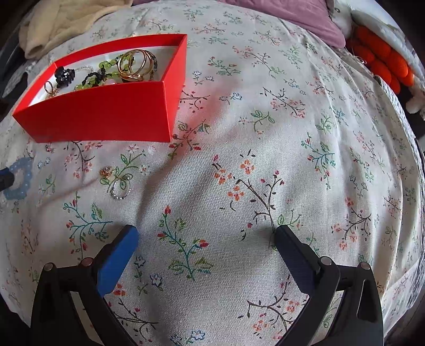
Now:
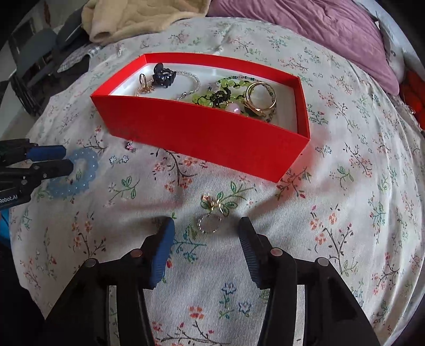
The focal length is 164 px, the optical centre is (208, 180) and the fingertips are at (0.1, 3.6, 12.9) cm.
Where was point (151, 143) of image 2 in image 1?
[64, 139]
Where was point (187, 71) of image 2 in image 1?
[86, 65]
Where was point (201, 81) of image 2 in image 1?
[94, 70]
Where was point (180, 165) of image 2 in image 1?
[82, 151]
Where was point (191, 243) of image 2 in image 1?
[100, 222]
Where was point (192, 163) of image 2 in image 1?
[90, 146]
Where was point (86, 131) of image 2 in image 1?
[22, 147]
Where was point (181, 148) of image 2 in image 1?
[84, 136]
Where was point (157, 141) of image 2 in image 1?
[67, 136]
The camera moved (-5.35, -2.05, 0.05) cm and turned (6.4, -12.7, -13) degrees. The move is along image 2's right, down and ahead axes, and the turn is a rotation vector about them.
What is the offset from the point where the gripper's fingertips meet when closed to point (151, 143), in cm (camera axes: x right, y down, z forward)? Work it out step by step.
Same point in image 1: (64, 139)
Lens distortion: too large to triangulate
Depth ≈ 14.6 cm
Right of the camera ≈ -5.3 cm
Down from the camera ≈ -3.5 cm
Offset = (right, down, depth) − fingertips = (-5.3, -3.5, 14.6) − (0.1, 3.6, 12.9) = (-5.4, -7.1, 1.7) cm
Between the fingers? no
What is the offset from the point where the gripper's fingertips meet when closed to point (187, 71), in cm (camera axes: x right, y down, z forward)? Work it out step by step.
Same point in image 1: (86, 65)
Lens distortion: too large to triangulate
Depth ≈ 14.7 cm
Right of the camera ≈ -2.2 cm
Down from the camera ≈ -11.6 cm
Offset = (right, down, depth) − fingertips = (-2.2, -11.6, 14.7) − (0.1, 3.6, 12.9) = (-2.3, -15.2, 1.8) cm
Between the fingers? no
